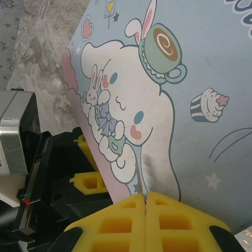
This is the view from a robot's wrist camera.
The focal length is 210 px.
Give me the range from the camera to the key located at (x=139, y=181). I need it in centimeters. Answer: Maybe 11 cm.
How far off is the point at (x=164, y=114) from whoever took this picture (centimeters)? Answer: That's 10 cm.
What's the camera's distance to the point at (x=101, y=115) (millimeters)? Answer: 138 mm.
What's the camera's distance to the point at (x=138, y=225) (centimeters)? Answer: The camera is 6 cm from the point at (x=138, y=225).
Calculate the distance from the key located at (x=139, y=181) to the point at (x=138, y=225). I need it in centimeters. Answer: About 4 cm.
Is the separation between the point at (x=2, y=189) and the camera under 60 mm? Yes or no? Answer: no
